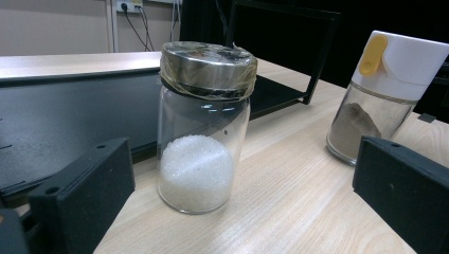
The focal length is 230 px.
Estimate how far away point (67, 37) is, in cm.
130.6
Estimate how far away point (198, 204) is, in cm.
13.7
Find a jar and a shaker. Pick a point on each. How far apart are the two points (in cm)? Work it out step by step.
Jar: at (208, 71), depth ≈ 9.8 cm
Shaker: at (401, 60), depth ≈ 15.8 cm
Offset across the image ≈ 13.2 cm
Depth offset = 15.8 - 9.8 = 6.0 cm
Distance = √(offset across the image² + depth offset²) = √(13.2² + 6.0²) = 14.5 cm
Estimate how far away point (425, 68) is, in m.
0.157
